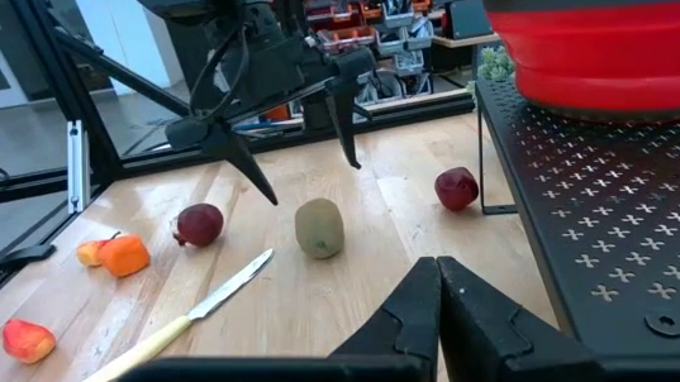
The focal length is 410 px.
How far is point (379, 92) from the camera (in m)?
2.430
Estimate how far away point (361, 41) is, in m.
2.297
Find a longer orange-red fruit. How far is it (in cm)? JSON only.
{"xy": [28, 339], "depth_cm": 31.8}
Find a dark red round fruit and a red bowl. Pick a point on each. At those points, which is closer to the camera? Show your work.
Dark red round fruit: at (456, 184), depth: about 42.5 cm
Red bowl: at (661, 57), depth: about 19.8 cm
Comparison: 19.8 < 42.5
Answer: red bowl
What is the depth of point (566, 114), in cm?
24.7
